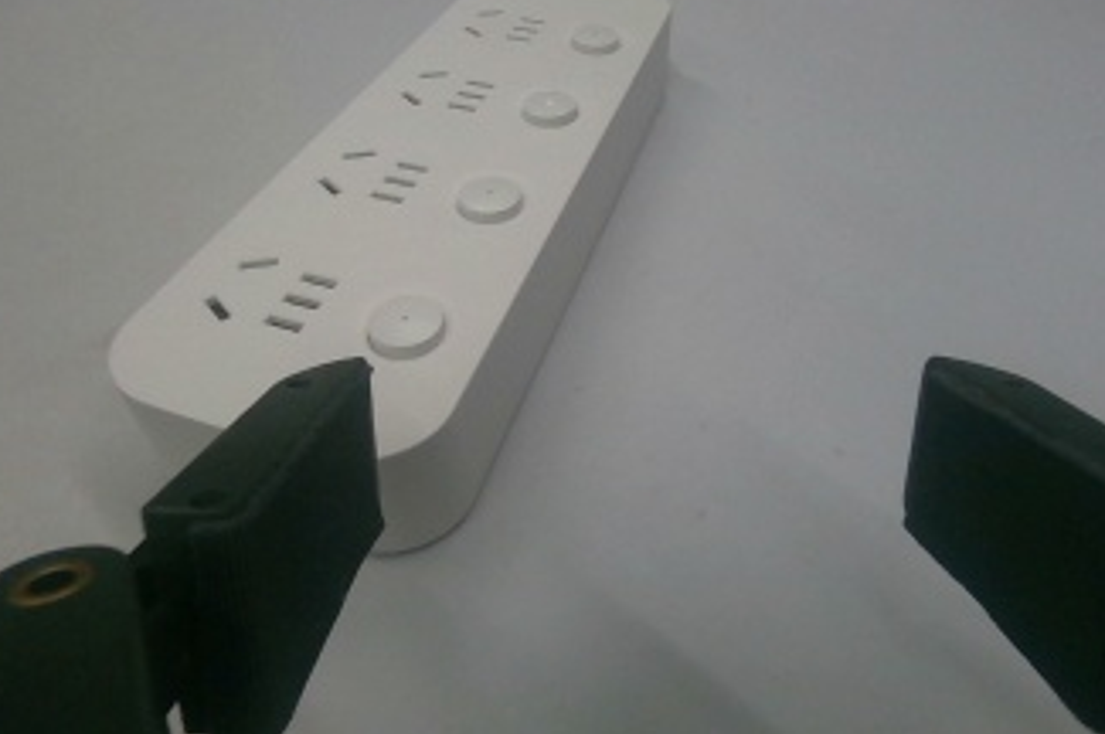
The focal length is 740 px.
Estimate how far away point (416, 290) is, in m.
0.147
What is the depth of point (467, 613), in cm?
13.6
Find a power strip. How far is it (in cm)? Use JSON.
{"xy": [399, 259], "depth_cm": 15.3}
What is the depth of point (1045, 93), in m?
0.275
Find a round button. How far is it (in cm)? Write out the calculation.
Location: (409, 321)
Edges: (368, 327), (443, 327)
Apparent size = 443 − 368 = 75 px
True size ≈ 1.4 cm
Depth = focal length × true size / apparent size = 740 × 1.4 / 75 = 13.8 cm
